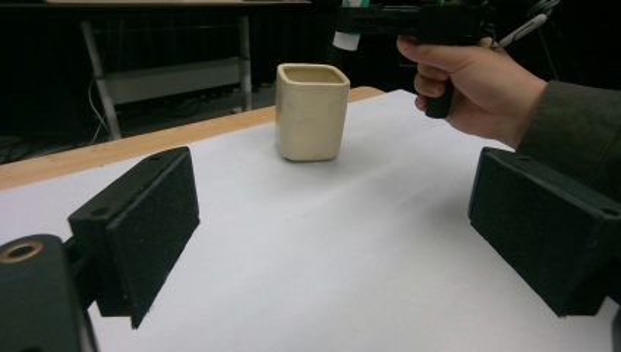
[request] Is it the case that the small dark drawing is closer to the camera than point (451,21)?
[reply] Can't see any small dark drawing
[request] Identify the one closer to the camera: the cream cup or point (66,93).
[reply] cream cup
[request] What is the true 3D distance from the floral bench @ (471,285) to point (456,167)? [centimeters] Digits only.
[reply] No floral bench in this image
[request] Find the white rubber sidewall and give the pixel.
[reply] No white rubber sidewall in view
